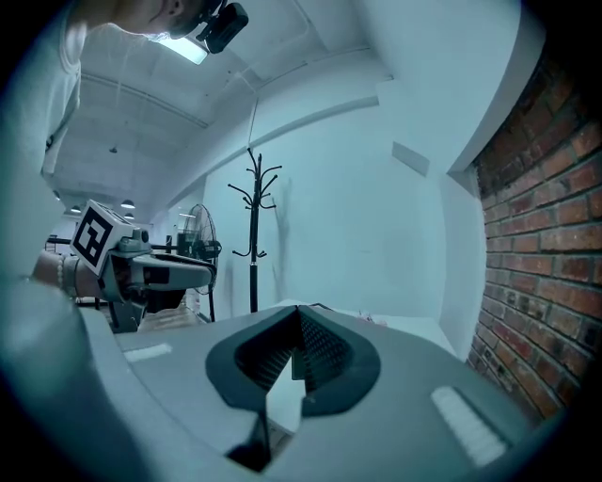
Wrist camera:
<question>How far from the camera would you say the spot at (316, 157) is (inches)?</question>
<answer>35.9 inches.</answer>
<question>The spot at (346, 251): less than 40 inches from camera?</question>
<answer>Yes.</answer>
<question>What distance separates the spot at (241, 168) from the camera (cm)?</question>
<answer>129.8 centimeters.</answer>
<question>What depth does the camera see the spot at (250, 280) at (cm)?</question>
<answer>83.9 centimeters.</answer>
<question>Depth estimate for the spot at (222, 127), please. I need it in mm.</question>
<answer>1604 millimeters.</answer>
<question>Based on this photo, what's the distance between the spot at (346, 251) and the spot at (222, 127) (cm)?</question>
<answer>232.2 centimeters.</answer>
